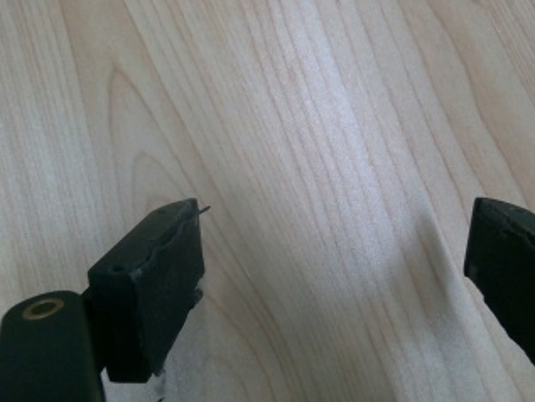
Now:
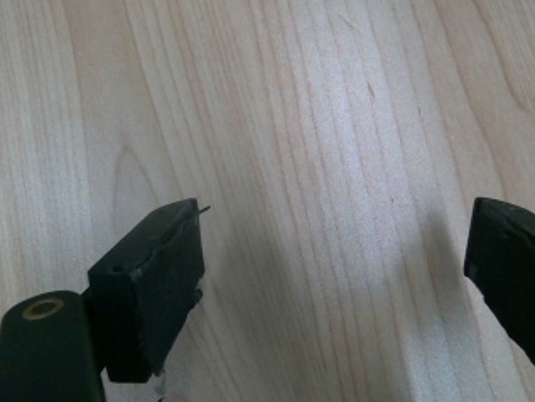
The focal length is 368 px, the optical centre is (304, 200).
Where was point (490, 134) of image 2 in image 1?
[449, 26]
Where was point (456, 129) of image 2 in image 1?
[418, 25]
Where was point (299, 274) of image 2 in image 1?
[291, 165]
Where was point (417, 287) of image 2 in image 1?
[401, 166]
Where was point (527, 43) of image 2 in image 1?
out of view
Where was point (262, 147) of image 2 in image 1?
[243, 58]
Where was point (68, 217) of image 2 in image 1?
[67, 137]
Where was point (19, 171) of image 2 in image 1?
[16, 101]
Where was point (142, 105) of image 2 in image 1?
[127, 31]
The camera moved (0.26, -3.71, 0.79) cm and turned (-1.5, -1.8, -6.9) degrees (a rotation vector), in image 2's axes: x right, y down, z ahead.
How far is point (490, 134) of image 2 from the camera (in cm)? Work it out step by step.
Same point in image 1: (449, 26)
Lens distortion: small
Corrected for the turn = (449, 26) rotated by (1.5, 1.8, 6.9) degrees = (485, 32)
Disparity in y = 32 − 134 = -102 px
Pixels from centre = 32 − 200 = -168 px
Depth = (focal length × move down − pixels from centre × move ahead) ÷ disparity = (368 × (-3.71) − (-168) × 0.79) ÷ (-102) = (-1365.28 − (-132.72)) ÷ (-102) = -1232.56 ÷ (-102) = 12.1 cm
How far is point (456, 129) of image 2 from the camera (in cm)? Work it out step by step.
Same point in image 1: (418, 25)
Lens distortion: small
Corrected for the turn = (418, 25) rotated by (1.5, 1.8, 6.9) degrees = (454, 27)
Disparity in y = 27 − 129 = -102 px
Pixels from centre = 27 − 200 = -173 px
Depth = (focal length × move down − pixels from centre × move ahead) ÷ disparity = (368 × (-3.71) − (-173) × 0.79) ÷ (-102) = (-1365.28 − (-136.67)) ÷ (-102) = -1228.61 ÷ (-102) = 12.0 cm
